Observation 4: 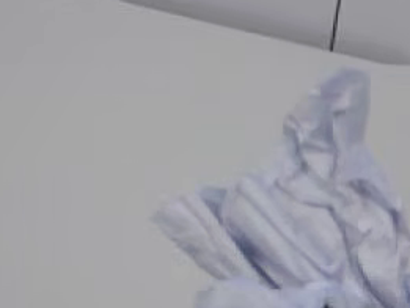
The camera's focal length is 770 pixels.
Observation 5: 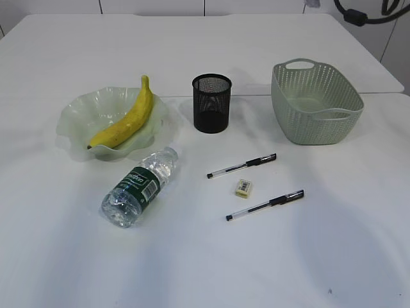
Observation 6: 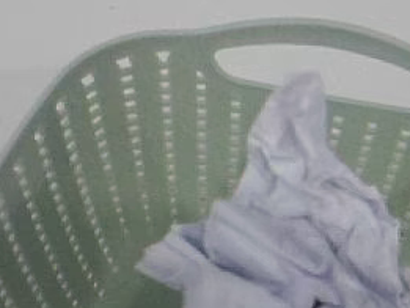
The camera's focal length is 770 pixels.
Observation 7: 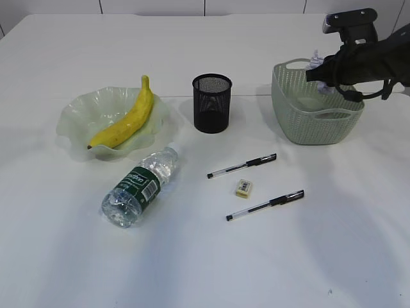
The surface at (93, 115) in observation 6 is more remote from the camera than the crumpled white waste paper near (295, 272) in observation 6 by 4.5 in.
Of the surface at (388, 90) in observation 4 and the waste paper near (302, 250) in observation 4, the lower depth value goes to the waste paper near (302, 250) in observation 4.
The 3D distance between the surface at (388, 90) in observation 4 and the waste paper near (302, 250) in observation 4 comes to 27.7 in.
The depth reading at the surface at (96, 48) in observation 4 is 33.0 in.
